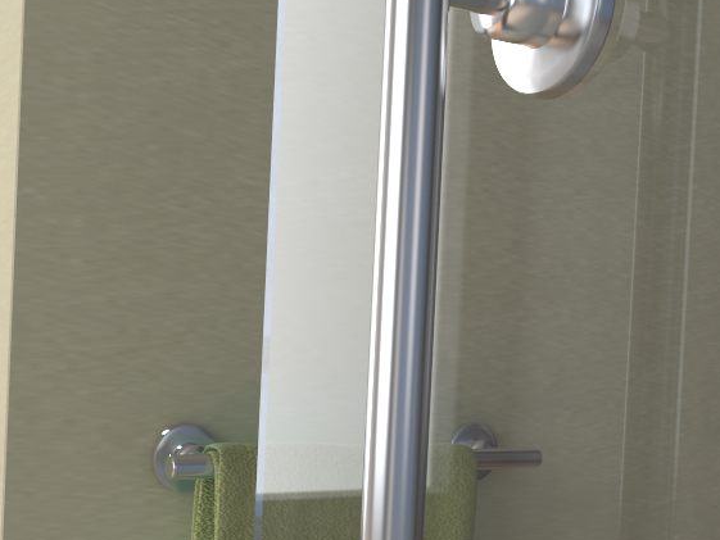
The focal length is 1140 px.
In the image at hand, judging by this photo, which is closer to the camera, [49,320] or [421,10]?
[421,10]

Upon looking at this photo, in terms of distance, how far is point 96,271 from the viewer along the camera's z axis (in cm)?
74

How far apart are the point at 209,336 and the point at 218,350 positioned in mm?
12

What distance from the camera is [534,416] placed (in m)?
0.30

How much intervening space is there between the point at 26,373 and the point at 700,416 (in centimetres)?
54

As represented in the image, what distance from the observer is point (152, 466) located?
75cm

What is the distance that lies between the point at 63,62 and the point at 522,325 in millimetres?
501

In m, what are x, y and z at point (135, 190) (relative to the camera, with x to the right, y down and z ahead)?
(-0.15, -0.05, 0.75)

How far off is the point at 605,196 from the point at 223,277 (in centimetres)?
52

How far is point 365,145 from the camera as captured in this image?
1.29ft

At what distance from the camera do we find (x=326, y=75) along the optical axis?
420 mm

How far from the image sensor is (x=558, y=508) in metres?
0.29

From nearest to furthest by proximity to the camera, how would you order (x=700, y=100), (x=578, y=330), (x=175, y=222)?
1. (x=700, y=100)
2. (x=578, y=330)
3. (x=175, y=222)

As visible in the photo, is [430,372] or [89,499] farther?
[89,499]

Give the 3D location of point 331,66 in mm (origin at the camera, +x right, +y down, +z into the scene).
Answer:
(-10, -73, 418)

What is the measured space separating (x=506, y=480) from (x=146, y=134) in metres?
0.50

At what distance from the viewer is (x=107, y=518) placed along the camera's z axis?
2.42ft

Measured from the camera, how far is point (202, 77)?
0.78 meters

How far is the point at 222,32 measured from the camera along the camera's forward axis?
30.9 inches

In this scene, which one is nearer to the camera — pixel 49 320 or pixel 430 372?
pixel 430 372

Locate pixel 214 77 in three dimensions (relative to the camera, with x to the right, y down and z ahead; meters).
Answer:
(-0.10, -0.13, 0.78)

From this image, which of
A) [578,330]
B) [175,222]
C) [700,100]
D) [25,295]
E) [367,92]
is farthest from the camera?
[175,222]

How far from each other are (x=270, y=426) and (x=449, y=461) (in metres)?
0.12
